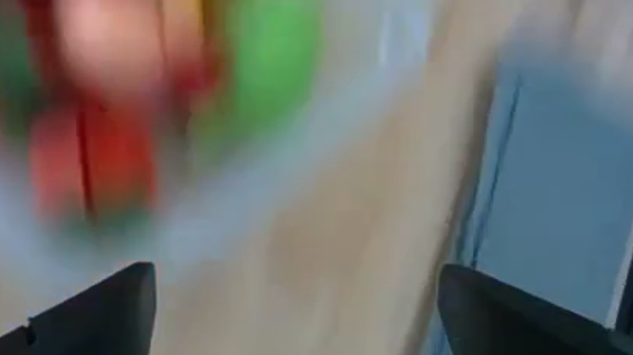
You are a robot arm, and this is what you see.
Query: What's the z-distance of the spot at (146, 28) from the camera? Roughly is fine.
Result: Roughly 17 cm from the viewpoint.
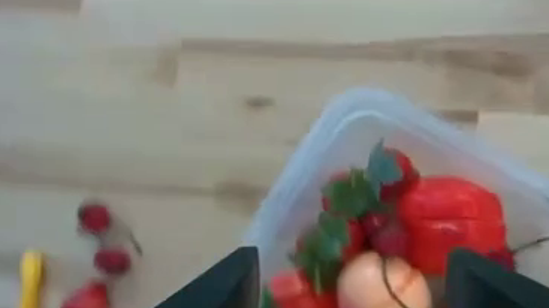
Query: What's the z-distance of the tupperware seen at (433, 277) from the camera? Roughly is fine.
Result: Roughly 27 cm from the viewpoint.
